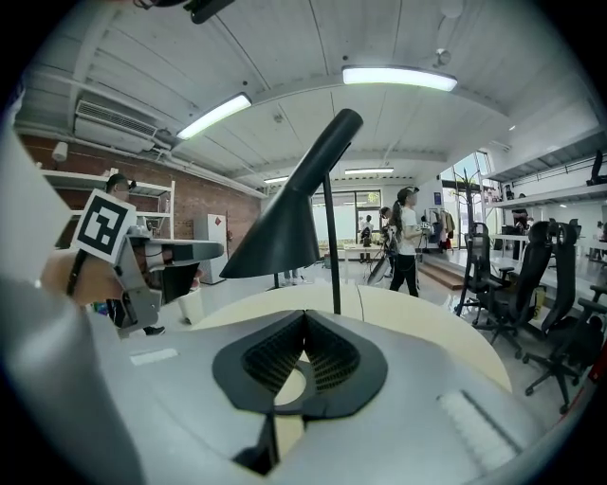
Input: What distance is there between the point at [211, 267] and the thin upright stem @ [333, 256]? Report lengths in meters. Number only.
Output: 2.86
Input: Which has the larger depth value, the point at [374, 218] or the point at [278, 116]?
Output: point at [374, 218]
Input: Say how far the point at [311, 132] is from the point at [359, 213]. Report lengths in meters. Number only.
Output: 3.04
